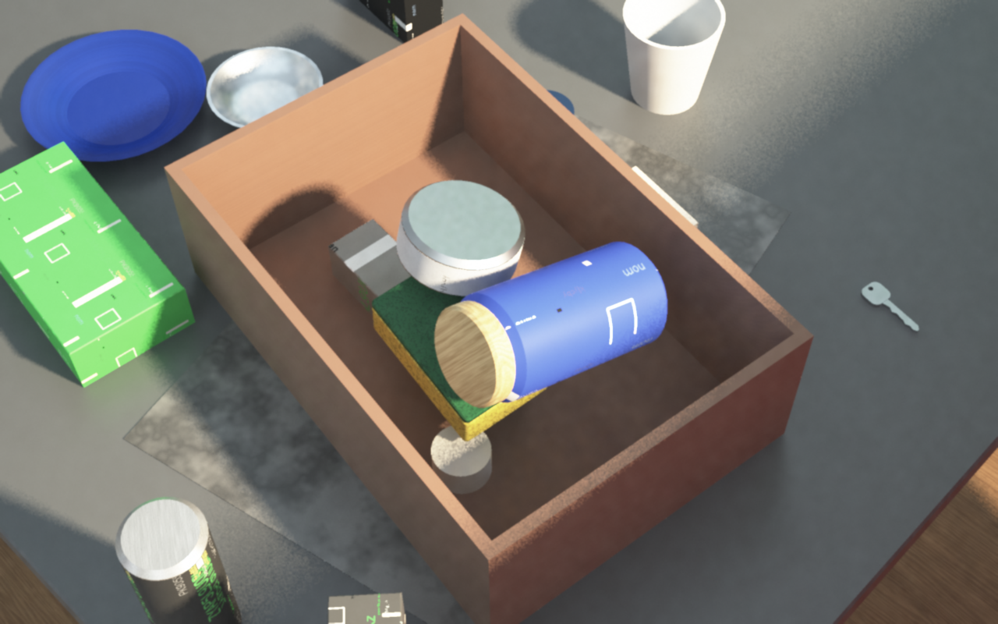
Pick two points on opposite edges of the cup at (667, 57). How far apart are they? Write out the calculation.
Real size ≈ 6.7 cm
Edge pixels: (628, 57), (712, 57)
Size in pixels = 712 − 628 = 84 px
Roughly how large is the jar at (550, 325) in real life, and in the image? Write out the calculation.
Real size ≈ 15.6 cm
Edge pixels: (441, 366), (663, 283)
Size in pixels = √((663 − 441)² + (366 − 283)²) = 237 px
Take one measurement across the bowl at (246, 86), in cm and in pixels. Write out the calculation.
Real size ≈ 9.3 cm
Edge pixels: (209, 106), (306, 56)
Size in pixels = √((306 − 209)² + (106 − 56)²) = 109 px
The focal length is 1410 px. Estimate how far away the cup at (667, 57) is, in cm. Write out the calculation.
Depth = focal length × real size ÷ size in pixels = 1410 × 6.7 ÷ 84 = 112.5 cm
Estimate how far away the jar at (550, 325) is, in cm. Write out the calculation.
Depth = focal length × real size ÷ size in pixels = 1410 × 15.6 ÷ 237 = 92.8 cm
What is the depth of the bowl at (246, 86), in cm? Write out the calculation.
Depth = focal length × real size ÷ size in pixels = 1410 × 9.3 ÷ 109 = 120.3 cm
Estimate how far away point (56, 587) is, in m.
0.933
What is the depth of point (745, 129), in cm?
117.3
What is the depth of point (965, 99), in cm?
119.2
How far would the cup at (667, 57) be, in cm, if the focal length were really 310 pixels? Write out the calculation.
Depth = focal length × real size ÷ size in pixels = 310 × 6.7 ÷ 84 = 24.7 cm
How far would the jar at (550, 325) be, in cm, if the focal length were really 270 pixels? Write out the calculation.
Depth = focal length × real size ÷ size in pixels = 270 × 15.6 ÷ 237 = 17.8 cm
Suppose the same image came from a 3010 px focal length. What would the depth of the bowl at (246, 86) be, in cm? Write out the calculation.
Depth = focal length × real size ÷ size in pixels = 3010 × 9.3 ÷ 109 = 256.8 cm
